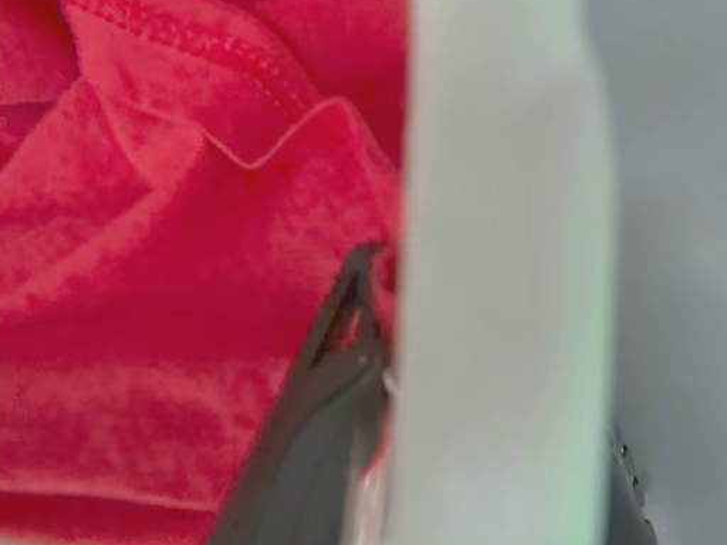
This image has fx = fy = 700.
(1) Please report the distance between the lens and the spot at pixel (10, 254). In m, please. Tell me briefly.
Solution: It's roughly 0.176 m from the lens.
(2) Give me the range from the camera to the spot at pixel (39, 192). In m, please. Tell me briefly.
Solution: The camera is 0.172 m from the spot at pixel (39, 192).
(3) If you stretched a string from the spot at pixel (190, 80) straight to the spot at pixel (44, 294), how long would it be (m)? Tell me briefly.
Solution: That's roughly 0.066 m.
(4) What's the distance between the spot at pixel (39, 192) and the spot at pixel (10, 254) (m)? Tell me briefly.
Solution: About 0.017 m.
